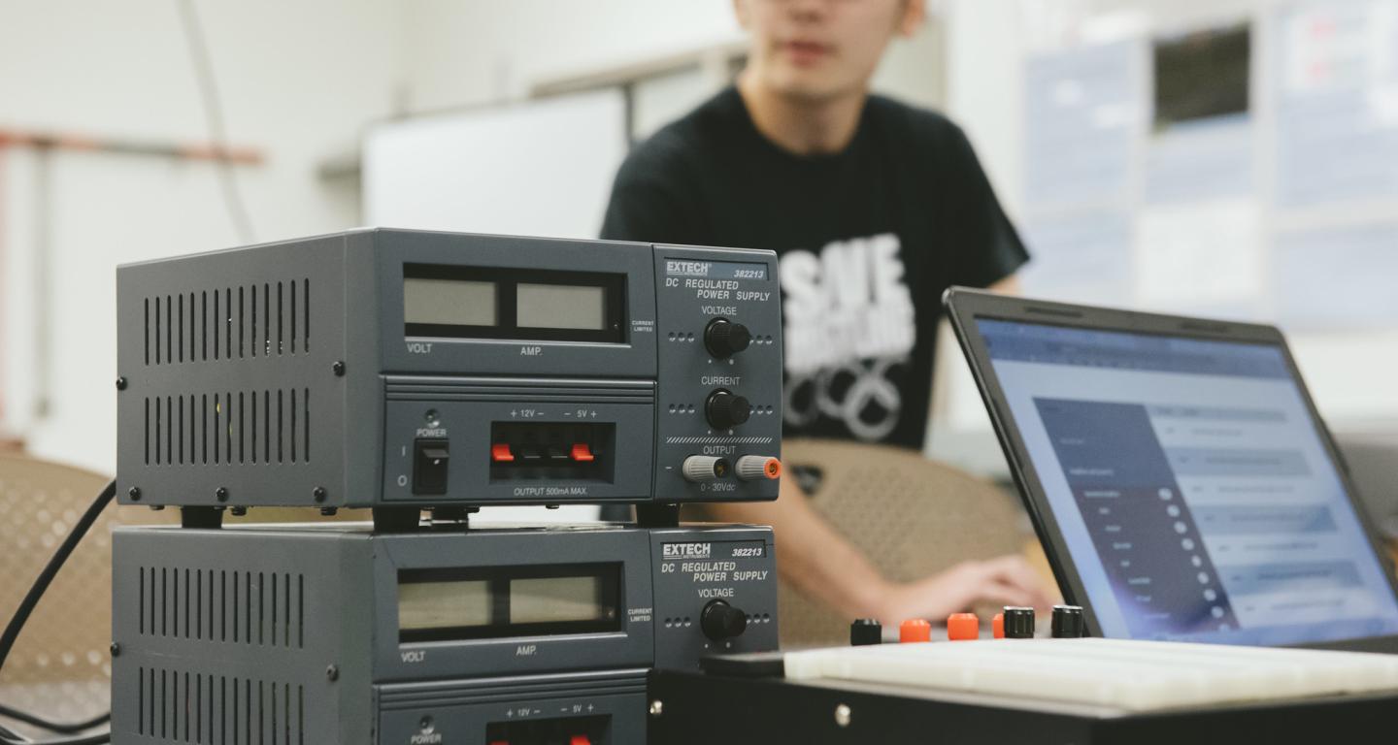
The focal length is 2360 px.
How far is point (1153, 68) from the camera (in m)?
4.447
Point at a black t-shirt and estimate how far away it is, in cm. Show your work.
Position in the image: (833, 247)
Opposite edges: (661, 130), (934, 319)
Apparent size = sqrt((934 - 661)^2 + (319 - 130)^2) = 332 px
Physical size: about 45.1 cm
Distance = focal length * physical size / apparent size = 2360 * 45.1 / 332 = 320.6 cm
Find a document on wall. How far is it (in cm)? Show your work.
Position in the image: (1082, 123)
Opposite edges: (1063, 205), (1099, 47)
Apparent size = sqrt((1099 - 1063)^2 + (205 - 47)^2) = 162 px
Physical size: about 31.4 cm
Distance = focal length * physical size / apparent size = 2360 * 31.4 / 162 = 457.4 cm
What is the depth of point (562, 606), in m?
1.888
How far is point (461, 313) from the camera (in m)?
1.869
